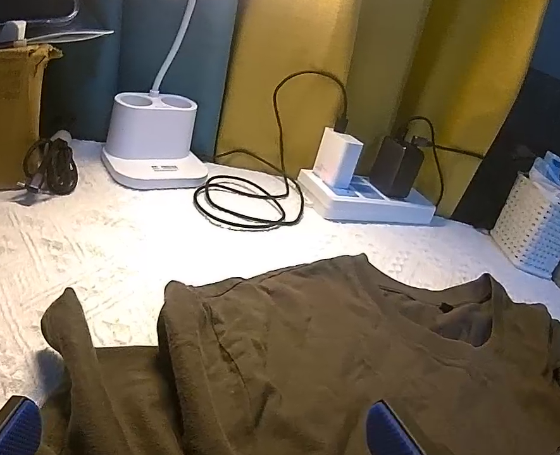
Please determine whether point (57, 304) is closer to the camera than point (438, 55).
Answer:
Yes
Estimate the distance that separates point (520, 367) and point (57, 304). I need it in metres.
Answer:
It's about 0.37 meters.
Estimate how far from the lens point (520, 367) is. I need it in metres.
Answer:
I'd say 0.29 meters.
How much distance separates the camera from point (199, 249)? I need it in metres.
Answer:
It's roughly 0.30 meters from the lens.
